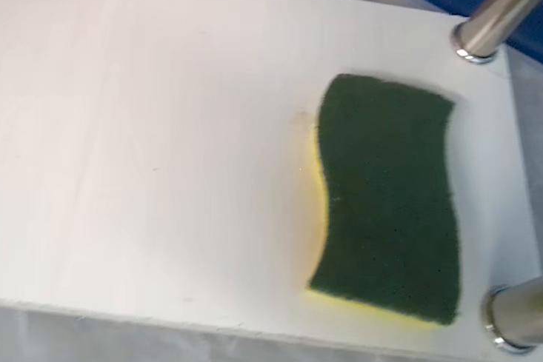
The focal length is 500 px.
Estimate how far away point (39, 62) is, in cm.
28.3
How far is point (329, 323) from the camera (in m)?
0.24
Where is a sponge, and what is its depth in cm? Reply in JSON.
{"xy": [390, 264], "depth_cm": 23.1}
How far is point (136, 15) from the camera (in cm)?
30.4
